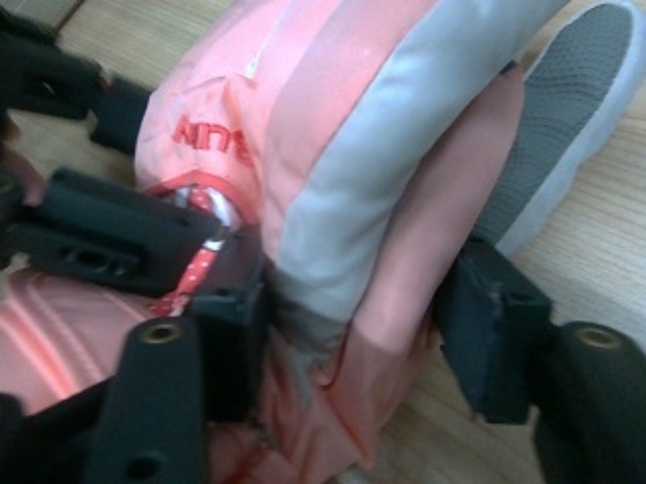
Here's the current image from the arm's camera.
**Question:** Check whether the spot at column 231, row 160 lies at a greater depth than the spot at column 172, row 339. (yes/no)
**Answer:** Yes

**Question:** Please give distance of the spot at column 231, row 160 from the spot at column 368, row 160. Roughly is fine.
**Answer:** Approx. 4 cm

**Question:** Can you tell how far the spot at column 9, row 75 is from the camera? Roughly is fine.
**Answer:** Approx. 12 cm

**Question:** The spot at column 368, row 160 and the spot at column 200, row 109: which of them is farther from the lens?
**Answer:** The spot at column 200, row 109

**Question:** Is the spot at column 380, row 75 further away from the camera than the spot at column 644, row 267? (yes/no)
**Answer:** No

